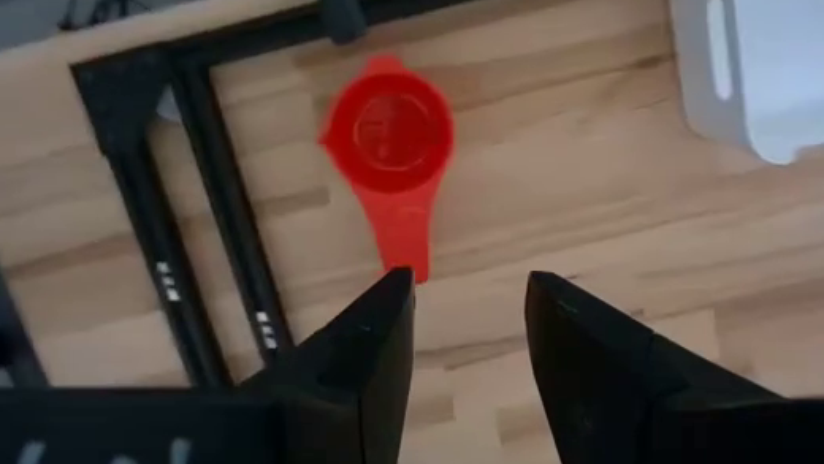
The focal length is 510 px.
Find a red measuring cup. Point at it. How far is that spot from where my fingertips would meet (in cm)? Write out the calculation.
Where the fingertips would meet: at (479, 295), depth ≈ 11.0 cm
Red measuring cup: at (387, 136), depth ≈ 34.2 cm
Forward = object depth − fingertip depth = 34.2 − 11.0 = 23.2 cm
Right of the fingertips ≈ -4.0 cm
Down from the fingertips ≈ -6.5 cm
Total distance = √(forward² + right² + down²) = √(23.2² + (-4.0)² + (-6.5)²) = 24.4 cm
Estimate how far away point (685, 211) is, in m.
0.361
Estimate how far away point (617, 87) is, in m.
0.343
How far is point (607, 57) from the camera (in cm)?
33.9
